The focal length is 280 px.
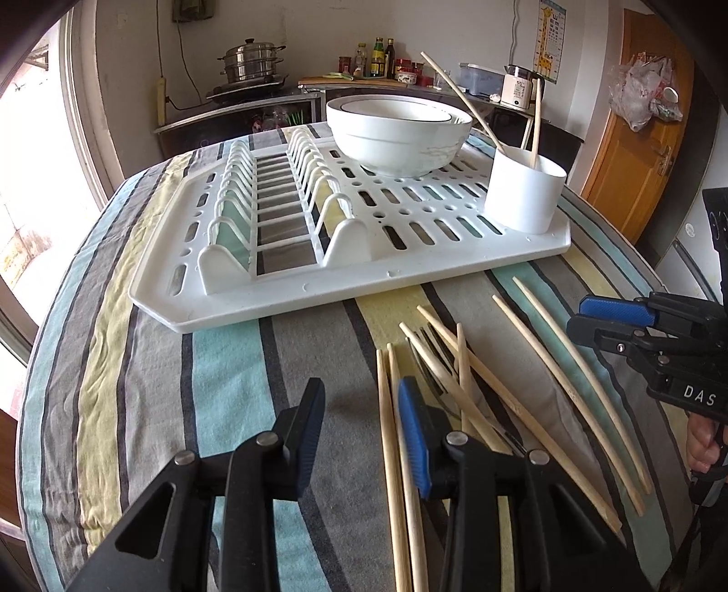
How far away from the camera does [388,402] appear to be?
12.9 cm

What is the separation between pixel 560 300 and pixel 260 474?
22.0 cm

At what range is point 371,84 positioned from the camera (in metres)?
0.826

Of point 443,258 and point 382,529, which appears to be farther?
point 443,258

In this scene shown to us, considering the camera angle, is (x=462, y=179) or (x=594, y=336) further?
(x=462, y=179)

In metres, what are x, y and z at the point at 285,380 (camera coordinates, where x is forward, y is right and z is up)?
(0.135, -0.037, -0.034)

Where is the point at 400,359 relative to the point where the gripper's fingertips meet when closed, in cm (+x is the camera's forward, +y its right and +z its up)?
(1.4, 2.2, 1.1)

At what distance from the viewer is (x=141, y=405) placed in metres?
0.118

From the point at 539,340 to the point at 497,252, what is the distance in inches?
2.82

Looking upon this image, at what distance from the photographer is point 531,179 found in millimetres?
171

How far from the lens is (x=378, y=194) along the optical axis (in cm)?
24.4

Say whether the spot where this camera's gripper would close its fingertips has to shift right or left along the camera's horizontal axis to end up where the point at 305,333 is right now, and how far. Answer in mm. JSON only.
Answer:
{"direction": "left", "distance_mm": 30}

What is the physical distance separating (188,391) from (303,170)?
22.5cm

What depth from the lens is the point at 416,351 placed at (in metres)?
0.147

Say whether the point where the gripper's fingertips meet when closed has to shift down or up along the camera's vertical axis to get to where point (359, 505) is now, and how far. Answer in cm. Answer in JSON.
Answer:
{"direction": "down", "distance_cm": 4.7}

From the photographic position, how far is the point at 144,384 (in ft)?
0.411

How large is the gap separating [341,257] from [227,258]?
0.068 m

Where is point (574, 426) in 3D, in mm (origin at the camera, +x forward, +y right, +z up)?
(116, 124, -65)

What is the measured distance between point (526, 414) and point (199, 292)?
0.203 metres

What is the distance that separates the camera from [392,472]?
4.25 inches

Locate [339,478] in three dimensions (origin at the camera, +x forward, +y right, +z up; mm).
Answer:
(106, -9, -71)

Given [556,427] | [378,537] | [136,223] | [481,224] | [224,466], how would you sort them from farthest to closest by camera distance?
[136,223] > [481,224] > [556,427] > [378,537] > [224,466]

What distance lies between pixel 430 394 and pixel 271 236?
0.158 m

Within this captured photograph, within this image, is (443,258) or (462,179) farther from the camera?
(462,179)

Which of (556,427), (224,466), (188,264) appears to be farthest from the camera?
(188,264)

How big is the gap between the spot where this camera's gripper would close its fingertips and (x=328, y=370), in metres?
0.019

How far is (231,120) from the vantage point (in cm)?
93.8
